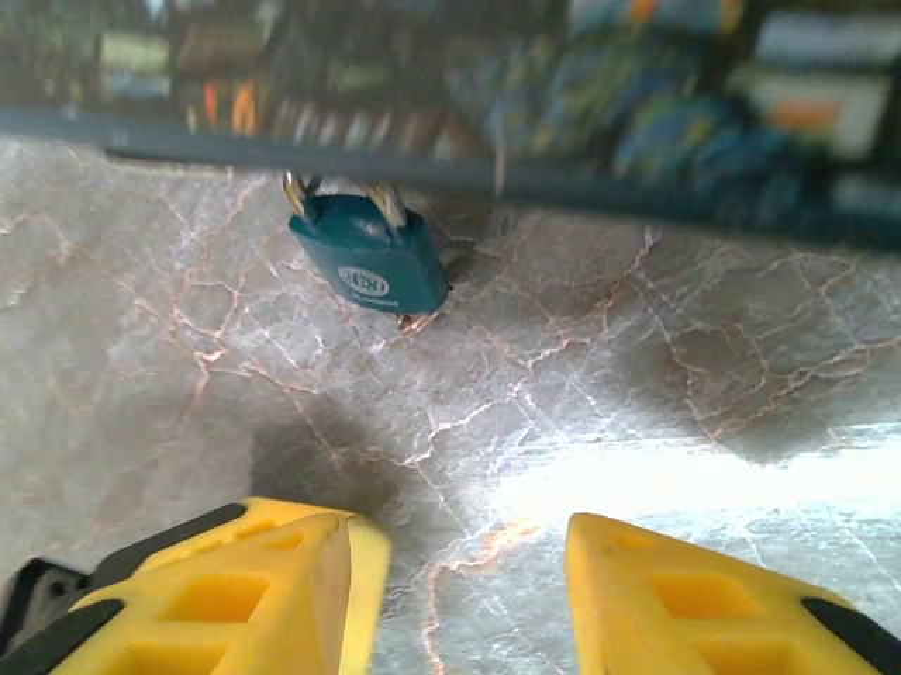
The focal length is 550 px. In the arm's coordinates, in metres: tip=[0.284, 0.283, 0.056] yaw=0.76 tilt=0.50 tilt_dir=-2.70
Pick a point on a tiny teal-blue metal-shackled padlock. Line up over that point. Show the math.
Tiny teal-blue metal-shackled padlock: pixel (370, 246)
Spot straight below the gripper: (535, 440)
Error right in the picture ≈ -0.020 m
Error up in the picture ≈ 0.048 m
Picture right, in the arm's axes = (cos(yaw), sin(yaw)) = (cos(0.76), sin(0.76)) = (0.725, 0.689)
Picture up, in the arm's axes = (-sin(yaw), cos(yaw)) = (-0.689, 0.725)
Move = error right × picture right + error up × picture up = -0.020 × (0.725, 0.689) + 0.048 × (-0.689, 0.725) = (-0.048, 0.021) m
New position = tip + move = (0.284, 0.283) + (-0.048, 0.021) = (0.236, 0.304) m
Length of the move = √((-0.048)² + 0.021²) = 0.052 m
Lined up already (within 0.02 m)? 0.052 ≥ 0.02, so no
